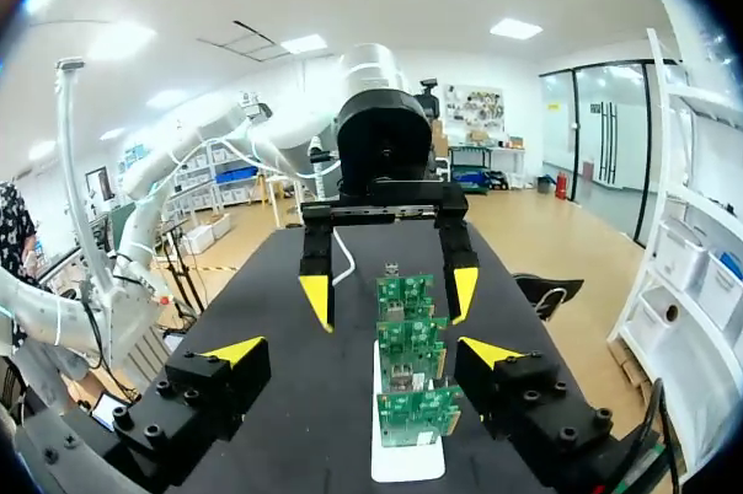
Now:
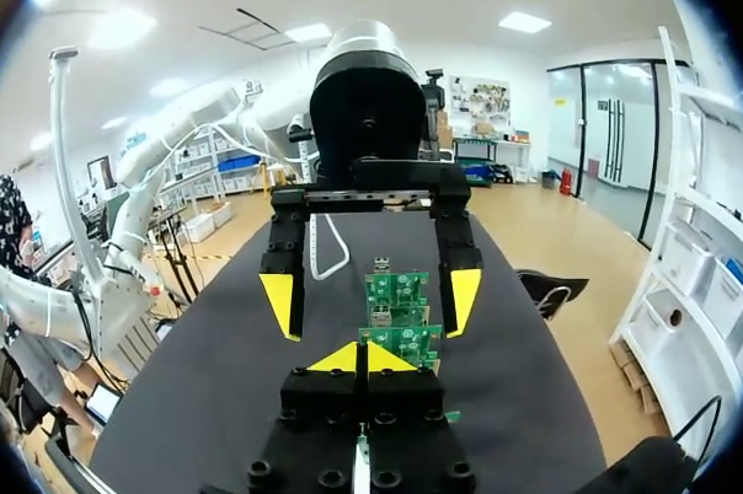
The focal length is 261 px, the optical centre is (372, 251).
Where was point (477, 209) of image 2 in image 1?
[475, 217]
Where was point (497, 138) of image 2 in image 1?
[492, 145]
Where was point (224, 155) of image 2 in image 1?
[222, 167]
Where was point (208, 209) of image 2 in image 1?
[207, 221]
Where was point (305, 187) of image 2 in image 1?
[330, 203]
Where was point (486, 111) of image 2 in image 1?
[480, 118]
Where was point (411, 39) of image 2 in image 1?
[406, 49]
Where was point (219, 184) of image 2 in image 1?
[217, 196]
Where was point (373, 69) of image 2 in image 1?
[390, 109]
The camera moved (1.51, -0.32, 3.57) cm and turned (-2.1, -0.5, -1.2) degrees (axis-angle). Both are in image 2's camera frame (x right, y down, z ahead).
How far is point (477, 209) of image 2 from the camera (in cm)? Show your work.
In image 1: (475, 217)
Lens distortion: too large to triangulate
Depth by eye: about 271.7 cm
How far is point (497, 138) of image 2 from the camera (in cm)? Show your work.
In image 1: (492, 145)
Lens distortion: too large to triangulate
Depth by eye: about 333.5 cm
